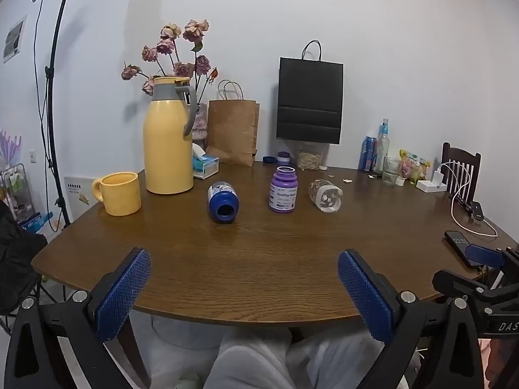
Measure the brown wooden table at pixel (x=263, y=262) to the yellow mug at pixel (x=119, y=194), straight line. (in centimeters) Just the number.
32.5
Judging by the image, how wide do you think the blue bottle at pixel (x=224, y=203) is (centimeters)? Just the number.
6.3
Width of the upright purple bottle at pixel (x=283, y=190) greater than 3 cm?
Yes.
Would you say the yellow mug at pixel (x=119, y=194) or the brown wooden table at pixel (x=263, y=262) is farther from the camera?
yellow mug
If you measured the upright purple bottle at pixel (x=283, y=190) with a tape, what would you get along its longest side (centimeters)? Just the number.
10.8
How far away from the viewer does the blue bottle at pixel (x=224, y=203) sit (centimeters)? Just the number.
43.8
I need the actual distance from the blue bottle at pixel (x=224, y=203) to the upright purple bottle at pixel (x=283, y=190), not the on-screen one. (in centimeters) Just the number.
13.9
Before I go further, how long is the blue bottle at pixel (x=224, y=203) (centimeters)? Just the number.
9.1
